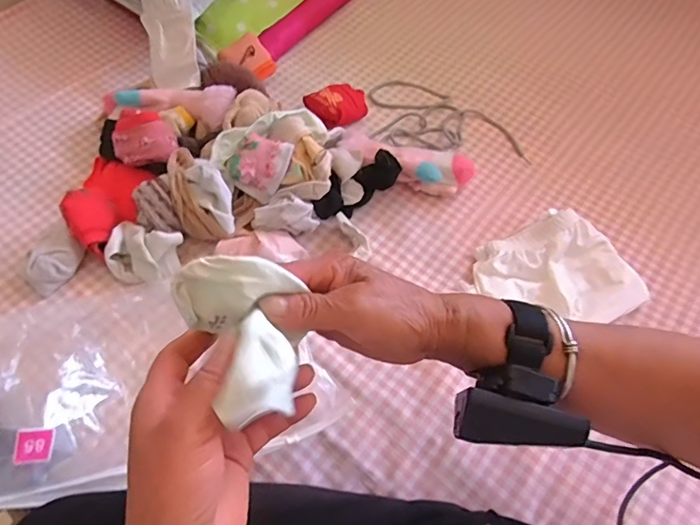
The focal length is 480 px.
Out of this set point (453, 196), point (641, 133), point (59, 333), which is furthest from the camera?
point (641, 133)

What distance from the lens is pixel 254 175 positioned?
0.603m

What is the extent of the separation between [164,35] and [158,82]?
0.071m

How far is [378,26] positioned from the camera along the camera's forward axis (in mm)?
910

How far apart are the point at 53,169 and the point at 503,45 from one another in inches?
30.73

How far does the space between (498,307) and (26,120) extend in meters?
0.741

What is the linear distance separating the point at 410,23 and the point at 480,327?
30.71 inches

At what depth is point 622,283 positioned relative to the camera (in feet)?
2.123

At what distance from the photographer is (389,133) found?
0.774 metres

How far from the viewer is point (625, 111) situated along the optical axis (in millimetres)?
819

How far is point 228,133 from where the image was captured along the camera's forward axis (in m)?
0.631

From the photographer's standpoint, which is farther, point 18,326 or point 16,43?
point 16,43

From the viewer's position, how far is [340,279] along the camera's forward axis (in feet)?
0.978

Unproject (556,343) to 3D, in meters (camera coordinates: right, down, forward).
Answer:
(0.125, 0.050, 0.310)

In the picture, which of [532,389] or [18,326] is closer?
[532,389]

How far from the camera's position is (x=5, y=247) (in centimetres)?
59.0

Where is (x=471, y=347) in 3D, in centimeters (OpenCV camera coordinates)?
(7.5, 5.3, 30.9)

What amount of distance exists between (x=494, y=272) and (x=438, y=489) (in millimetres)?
267

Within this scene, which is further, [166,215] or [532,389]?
[166,215]

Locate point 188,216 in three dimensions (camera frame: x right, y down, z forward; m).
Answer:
(-0.203, -0.058, 0.587)

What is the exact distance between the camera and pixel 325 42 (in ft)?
2.853

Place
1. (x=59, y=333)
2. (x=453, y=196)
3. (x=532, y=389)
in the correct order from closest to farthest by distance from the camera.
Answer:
(x=532, y=389) → (x=59, y=333) → (x=453, y=196)

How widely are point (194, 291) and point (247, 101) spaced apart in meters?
0.438
